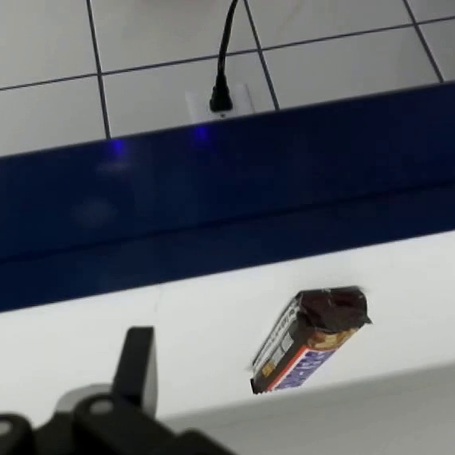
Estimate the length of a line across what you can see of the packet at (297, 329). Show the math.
Real size ≈ 3.0 cm
Edge pixels: (282, 312), (324, 361)
Size in pixels = √((324 − 282)² + (361 − 312)²) = 65 px
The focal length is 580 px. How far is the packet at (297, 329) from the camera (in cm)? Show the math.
Distance = focal length × real size ÷ size in pixels = 580 × 3.0 ÷ 65 = 26.8 cm
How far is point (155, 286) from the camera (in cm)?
22.7
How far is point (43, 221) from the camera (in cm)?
23.8
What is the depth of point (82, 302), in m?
0.227
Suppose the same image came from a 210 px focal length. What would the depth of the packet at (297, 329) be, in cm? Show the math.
Distance = focal length × real size ÷ size in pixels = 210 × 3.0 ÷ 65 = 9.7 cm
